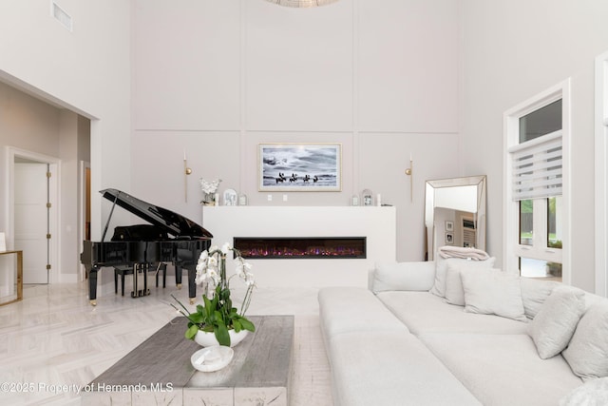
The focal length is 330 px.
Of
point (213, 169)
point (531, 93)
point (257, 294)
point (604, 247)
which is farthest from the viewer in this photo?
point (213, 169)

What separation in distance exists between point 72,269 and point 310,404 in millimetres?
5553

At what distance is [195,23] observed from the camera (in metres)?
5.80

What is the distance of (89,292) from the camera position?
14.2 feet

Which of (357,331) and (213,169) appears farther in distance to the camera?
(213,169)

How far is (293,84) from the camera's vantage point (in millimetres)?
5887

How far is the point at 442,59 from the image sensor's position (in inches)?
234

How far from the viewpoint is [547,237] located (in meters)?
3.90

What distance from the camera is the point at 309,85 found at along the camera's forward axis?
5.89 m

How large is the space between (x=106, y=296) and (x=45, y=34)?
348 centimetres

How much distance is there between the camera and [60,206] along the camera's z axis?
19.1 ft

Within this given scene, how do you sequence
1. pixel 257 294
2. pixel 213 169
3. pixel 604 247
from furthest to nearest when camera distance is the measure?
pixel 213 169
pixel 257 294
pixel 604 247

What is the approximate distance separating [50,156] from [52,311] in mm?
2913

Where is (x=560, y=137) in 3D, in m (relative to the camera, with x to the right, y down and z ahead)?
(2.79, -0.71, 3.62)

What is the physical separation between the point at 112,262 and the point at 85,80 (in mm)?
2599

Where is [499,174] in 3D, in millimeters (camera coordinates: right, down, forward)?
(2816, -411, 4797)

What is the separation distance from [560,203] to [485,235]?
149cm

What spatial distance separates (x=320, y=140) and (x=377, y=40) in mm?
2041

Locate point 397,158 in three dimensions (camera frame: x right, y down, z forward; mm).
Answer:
(1673, -798, 5945)

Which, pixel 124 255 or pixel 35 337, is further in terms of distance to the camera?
pixel 124 255

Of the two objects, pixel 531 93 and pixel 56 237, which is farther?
pixel 56 237

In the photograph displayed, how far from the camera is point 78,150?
19.5 feet

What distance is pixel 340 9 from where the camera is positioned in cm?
589
